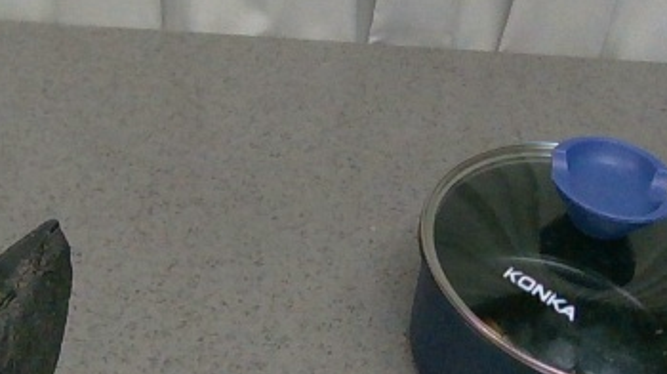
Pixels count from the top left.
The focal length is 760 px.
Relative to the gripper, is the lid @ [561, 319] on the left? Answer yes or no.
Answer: no
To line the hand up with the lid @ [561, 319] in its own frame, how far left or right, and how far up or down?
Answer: right by 4.0 inches; down by 7.2 inches
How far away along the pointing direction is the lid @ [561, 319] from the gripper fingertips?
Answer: 6.6 inches
